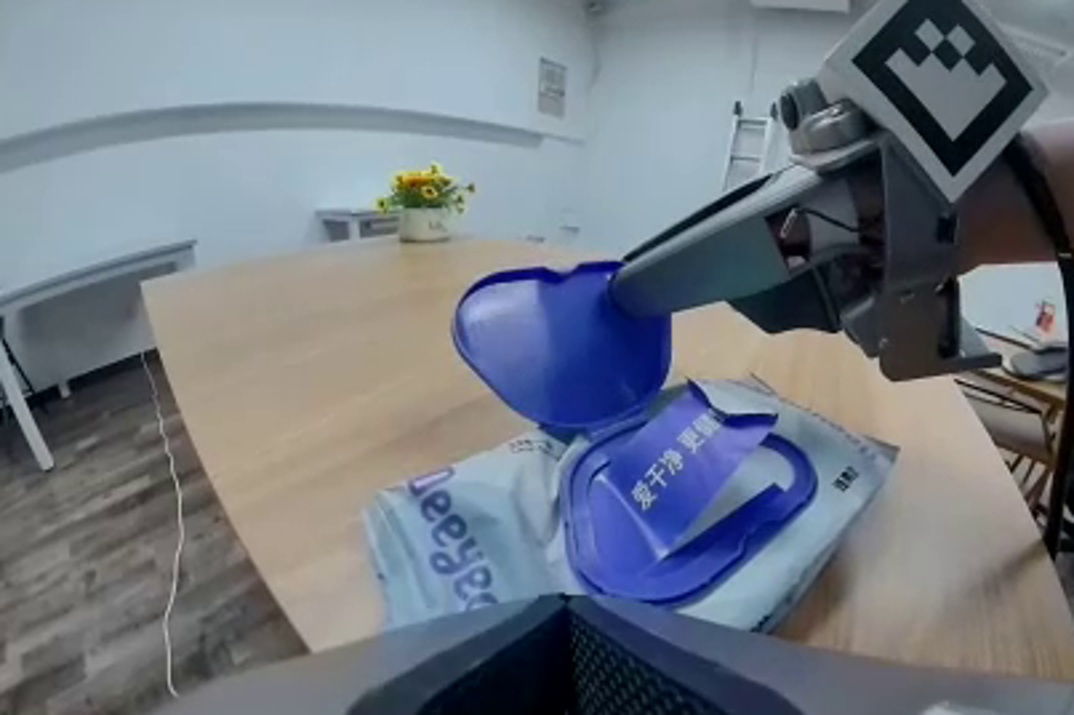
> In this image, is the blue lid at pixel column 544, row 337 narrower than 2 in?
no
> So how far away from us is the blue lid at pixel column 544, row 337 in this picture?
The camera is 6.7 in from the blue lid at pixel column 544, row 337.
